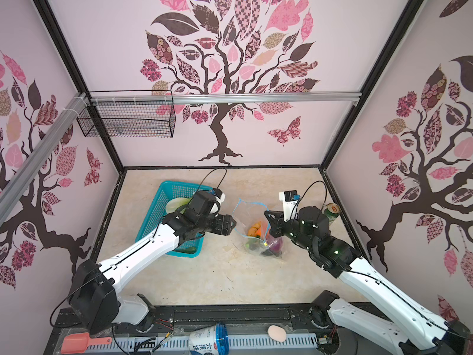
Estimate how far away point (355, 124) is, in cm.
101.7
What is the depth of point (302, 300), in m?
0.816
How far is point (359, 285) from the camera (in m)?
0.484
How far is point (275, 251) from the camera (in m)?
0.845
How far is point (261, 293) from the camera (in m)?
0.820
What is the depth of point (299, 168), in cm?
123.9
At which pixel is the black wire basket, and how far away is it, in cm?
(108, 113), 96.5 cm
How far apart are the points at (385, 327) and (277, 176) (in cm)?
79.3
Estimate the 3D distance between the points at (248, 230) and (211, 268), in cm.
22.4
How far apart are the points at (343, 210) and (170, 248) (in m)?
0.964
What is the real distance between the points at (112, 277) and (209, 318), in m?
0.493
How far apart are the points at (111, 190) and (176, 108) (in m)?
0.590
